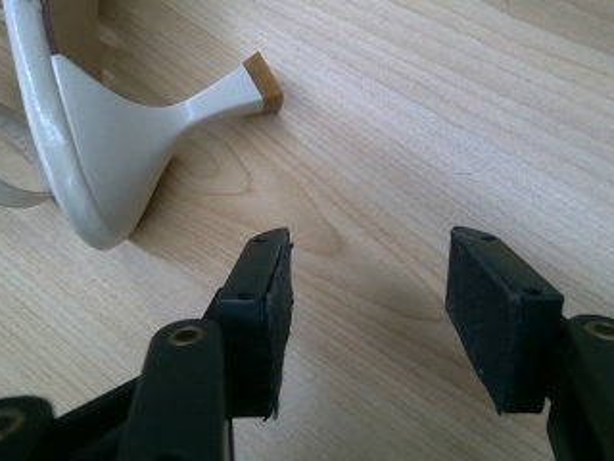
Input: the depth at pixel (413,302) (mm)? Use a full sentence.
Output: Seen from the camera, pixel (413,302) lies at a depth of 128 mm.
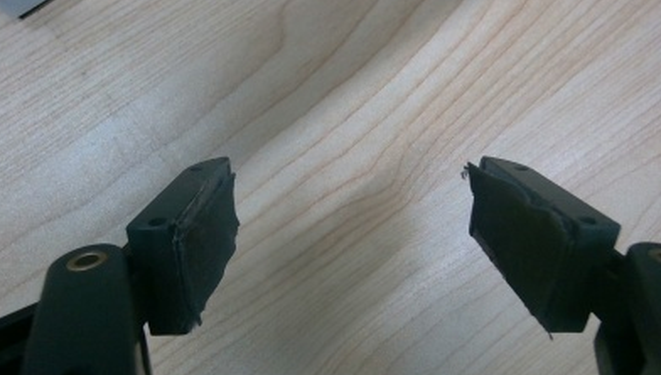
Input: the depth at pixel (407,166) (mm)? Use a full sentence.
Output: Seen from the camera, pixel (407,166) lies at a depth of 130 mm.
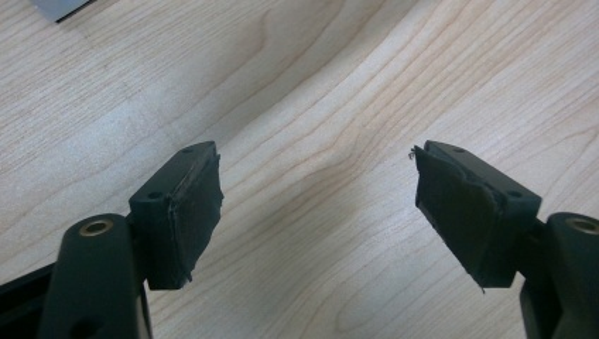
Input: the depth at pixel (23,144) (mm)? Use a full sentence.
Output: Seen from the camera, pixel (23,144) lies at a depth of 125 mm.
